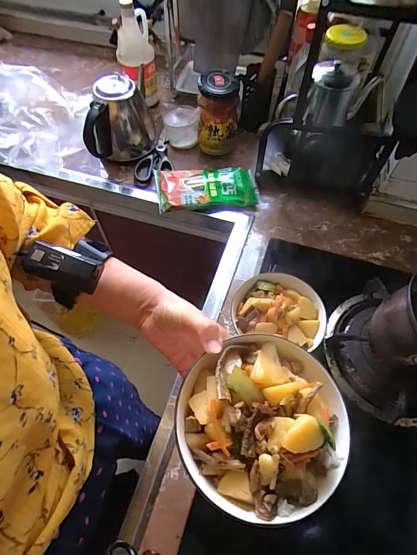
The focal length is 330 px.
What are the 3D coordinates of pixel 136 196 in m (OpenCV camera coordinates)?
(-0.153, -0.173, 0.714)

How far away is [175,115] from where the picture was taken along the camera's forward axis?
75.2cm

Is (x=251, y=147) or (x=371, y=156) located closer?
(x=371, y=156)

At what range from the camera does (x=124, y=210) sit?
771 millimetres

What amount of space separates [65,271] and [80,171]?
52.1 cm

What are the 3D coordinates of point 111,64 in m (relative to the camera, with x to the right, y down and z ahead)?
(-0.298, -0.657, 1.029)

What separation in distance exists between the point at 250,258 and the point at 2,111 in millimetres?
648

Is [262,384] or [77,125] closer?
[262,384]

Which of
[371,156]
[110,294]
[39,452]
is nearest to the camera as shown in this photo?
[39,452]

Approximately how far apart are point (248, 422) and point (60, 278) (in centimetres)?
21.7

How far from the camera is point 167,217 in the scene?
29.42 inches

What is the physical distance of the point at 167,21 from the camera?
2.795 ft

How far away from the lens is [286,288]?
52.2 centimetres

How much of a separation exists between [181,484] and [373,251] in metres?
0.52

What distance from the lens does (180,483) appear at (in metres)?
0.45

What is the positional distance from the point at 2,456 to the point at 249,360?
0.21 meters

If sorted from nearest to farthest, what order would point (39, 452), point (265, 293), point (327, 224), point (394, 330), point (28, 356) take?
1. point (28, 356)
2. point (39, 452)
3. point (394, 330)
4. point (265, 293)
5. point (327, 224)

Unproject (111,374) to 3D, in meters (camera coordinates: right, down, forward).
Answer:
(-0.149, 0.149, 0.515)

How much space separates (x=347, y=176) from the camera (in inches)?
25.83

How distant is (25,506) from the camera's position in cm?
28.3

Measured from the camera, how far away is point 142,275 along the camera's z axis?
14.89 inches

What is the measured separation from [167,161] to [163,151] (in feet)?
0.10
